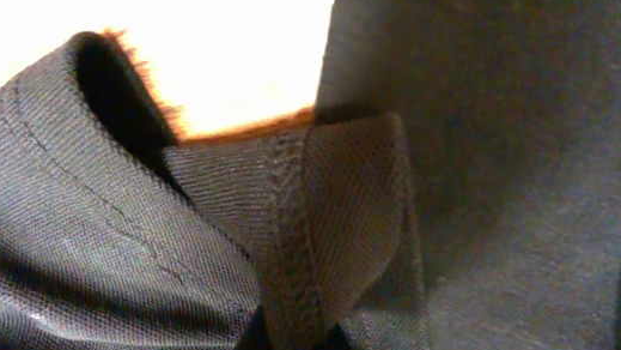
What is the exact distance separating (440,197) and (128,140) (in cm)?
6.8

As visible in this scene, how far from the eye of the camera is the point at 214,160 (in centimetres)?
8.1

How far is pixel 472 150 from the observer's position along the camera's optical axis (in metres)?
0.074

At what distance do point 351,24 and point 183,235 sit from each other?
0.193ft

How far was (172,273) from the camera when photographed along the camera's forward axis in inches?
3.66

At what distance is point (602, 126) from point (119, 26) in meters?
0.089

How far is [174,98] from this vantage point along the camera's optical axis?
3.11 inches

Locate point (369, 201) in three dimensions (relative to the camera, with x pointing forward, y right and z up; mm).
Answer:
(76, 11, -5)

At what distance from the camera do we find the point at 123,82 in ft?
0.257

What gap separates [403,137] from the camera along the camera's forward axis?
0.247 ft

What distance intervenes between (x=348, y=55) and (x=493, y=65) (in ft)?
0.080

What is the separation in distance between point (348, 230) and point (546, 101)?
0.041m

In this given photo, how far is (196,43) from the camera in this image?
73 mm

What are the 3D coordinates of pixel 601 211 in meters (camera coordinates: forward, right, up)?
(0.074, 0.054, -0.007)

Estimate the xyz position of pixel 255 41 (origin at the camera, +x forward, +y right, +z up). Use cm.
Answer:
(7.2, -1.0, 2.5)

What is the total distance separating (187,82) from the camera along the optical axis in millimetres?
77

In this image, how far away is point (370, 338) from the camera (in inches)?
3.84

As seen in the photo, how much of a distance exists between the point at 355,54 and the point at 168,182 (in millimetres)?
48

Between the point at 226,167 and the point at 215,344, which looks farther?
the point at 215,344

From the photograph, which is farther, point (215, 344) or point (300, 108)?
point (215, 344)
